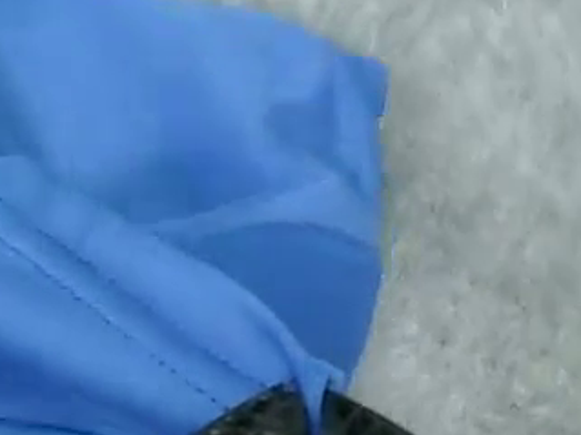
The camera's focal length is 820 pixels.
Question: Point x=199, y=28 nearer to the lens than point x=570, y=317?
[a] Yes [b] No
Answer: a

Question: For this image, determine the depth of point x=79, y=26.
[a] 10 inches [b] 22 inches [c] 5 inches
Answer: a

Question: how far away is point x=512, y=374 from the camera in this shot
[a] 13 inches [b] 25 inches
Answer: a

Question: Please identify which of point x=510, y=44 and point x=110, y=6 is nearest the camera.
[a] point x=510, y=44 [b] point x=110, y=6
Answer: b

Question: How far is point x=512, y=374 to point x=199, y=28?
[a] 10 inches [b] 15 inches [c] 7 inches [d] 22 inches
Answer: c

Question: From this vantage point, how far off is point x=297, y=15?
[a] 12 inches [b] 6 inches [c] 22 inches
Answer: a

